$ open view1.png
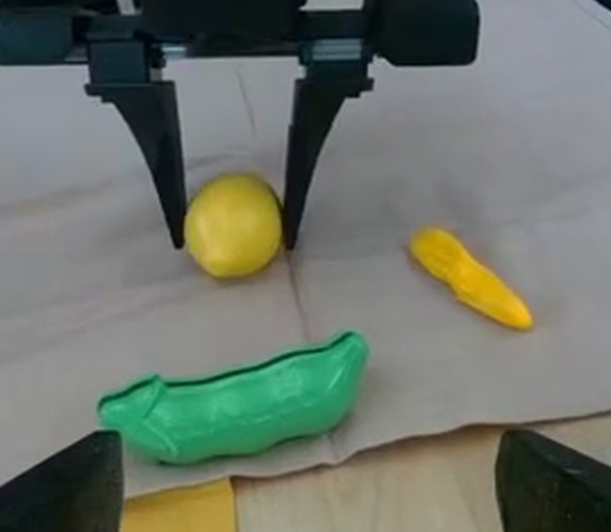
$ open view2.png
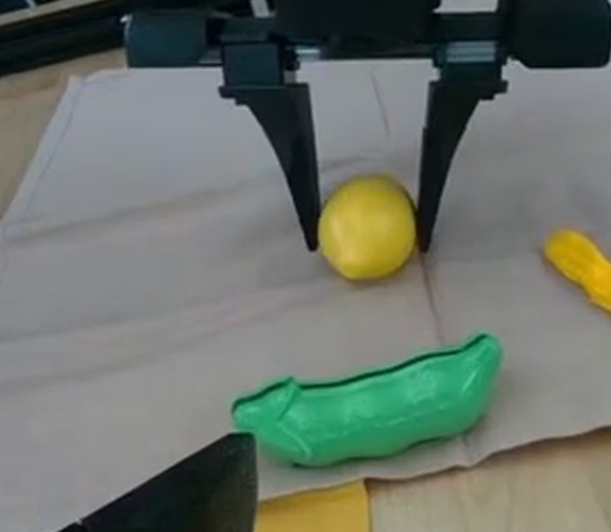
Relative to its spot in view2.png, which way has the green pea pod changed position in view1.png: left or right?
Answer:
left
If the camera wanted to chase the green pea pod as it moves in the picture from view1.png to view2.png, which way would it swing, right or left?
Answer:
right
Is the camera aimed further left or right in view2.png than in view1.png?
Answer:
left
